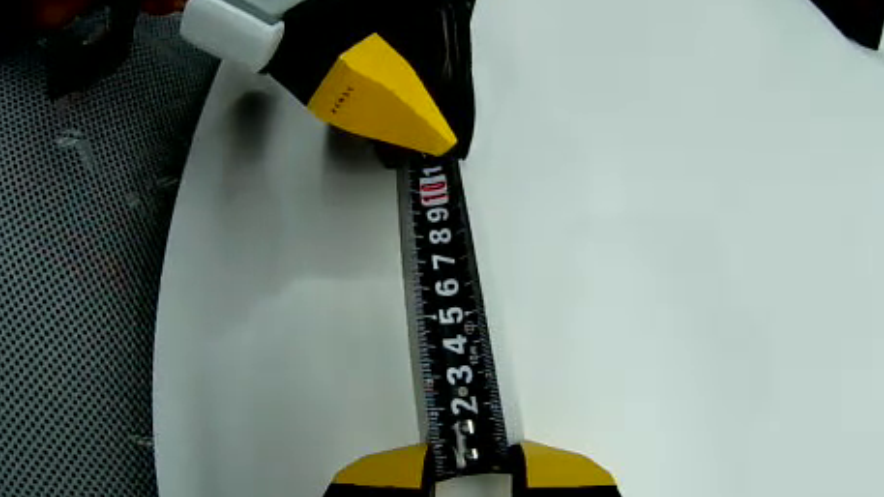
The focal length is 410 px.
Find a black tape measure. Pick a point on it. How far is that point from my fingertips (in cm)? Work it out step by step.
Where the fingertips would meet: pixel (486, 428), depth ≈ 12.5 cm
Black tape measure: pixel (467, 438), depth ≈ 10.7 cm
Forward = object depth - fingertip depth = 10.7 - 12.5 = -1.8 cm
Right of the fingertips ≈ -0.6 cm
Down from the fingertips ≈ -0.6 cm
Straight-line distance = √(forward² + right² + down²) = √((-1.8)² + (-0.6)² + (-0.6)²) = 2.0 cm
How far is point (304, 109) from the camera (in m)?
0.192
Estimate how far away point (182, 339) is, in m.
0.143
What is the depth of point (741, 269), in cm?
14.9
